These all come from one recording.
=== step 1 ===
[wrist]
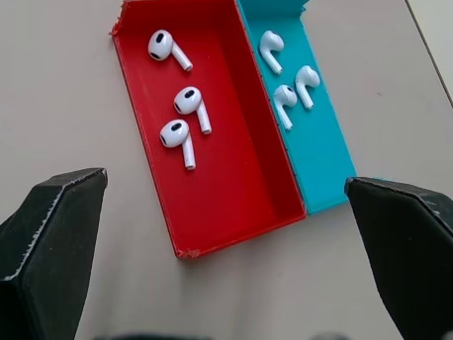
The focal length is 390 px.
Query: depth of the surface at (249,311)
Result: 0.230 m
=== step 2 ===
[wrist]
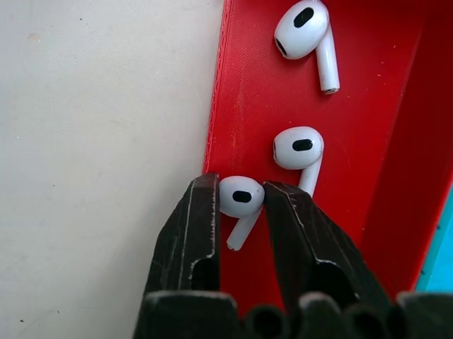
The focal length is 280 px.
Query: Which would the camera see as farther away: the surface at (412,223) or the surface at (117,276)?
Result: the surface at (117,276)
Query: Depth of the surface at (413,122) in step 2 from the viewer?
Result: 0.096 m
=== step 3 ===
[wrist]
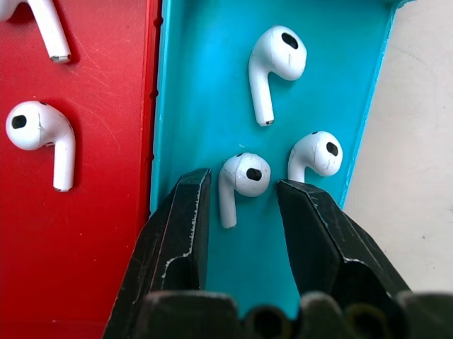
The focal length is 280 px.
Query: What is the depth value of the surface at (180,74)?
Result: 0.091 m
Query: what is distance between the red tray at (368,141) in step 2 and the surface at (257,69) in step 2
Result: 0.050 m
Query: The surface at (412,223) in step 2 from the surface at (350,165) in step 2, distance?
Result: 0.028 m
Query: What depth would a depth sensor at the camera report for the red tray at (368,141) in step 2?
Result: 0.104 m
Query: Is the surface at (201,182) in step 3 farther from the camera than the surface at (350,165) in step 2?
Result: no
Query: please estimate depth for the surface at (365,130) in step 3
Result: 0.104 m
